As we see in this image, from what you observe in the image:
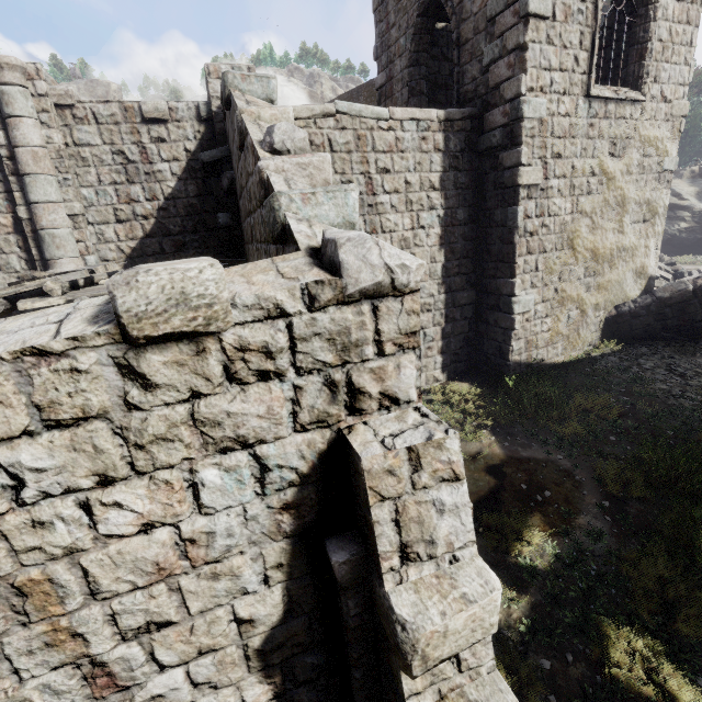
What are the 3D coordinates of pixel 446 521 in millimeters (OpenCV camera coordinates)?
(717, 1275, 2623)

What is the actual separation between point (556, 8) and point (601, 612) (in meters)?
10.7

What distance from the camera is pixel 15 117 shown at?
26.7ft

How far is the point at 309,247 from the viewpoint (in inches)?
122

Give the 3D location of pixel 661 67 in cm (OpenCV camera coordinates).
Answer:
(770, -702, 869)

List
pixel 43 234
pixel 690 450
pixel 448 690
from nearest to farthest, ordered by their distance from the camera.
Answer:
pixel 448 690 < pixel 690 450 < pixel 43 234

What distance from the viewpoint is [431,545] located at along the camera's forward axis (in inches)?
102

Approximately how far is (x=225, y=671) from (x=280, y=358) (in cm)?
299

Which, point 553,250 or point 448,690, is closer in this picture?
point 448,690

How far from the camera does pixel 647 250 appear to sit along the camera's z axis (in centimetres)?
1030

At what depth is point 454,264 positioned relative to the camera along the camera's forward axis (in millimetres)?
9148

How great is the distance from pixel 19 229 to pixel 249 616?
11.2 metres

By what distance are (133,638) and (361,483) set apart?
7.37ft

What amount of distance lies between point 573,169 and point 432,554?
9.38m

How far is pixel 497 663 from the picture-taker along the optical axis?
4324mm

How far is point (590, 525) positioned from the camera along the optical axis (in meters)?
5.77

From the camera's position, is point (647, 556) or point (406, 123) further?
point (406, 123)

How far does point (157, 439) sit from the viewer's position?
2.43 m

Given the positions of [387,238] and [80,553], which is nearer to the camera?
[80,553]

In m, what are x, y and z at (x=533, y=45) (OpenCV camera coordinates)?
(3.67, -6.13, 7.05)

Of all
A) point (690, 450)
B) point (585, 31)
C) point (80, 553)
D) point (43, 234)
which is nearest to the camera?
point (80, 553)

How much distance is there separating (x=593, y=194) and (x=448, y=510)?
9662 millimetres

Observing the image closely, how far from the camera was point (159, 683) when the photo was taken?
9.80ft
